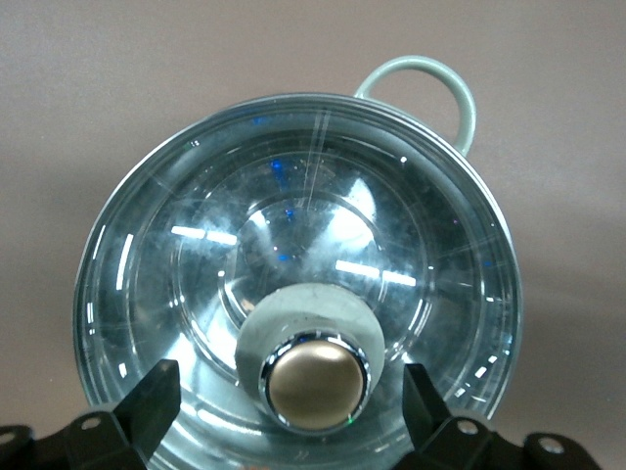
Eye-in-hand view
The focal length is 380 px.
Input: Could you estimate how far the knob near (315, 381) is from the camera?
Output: about 14.2 centimetres
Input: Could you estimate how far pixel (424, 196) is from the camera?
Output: about 22.1 centimetres
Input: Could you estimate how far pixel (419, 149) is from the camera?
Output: about 20.1 centimetres
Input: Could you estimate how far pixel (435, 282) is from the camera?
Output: about 23.8 centimetres
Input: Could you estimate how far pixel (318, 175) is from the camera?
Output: about 23.6 centimetres
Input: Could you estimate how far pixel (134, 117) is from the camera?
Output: about 30.8 centimetres
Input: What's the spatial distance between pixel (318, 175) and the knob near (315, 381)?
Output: about 13.2 centimetres
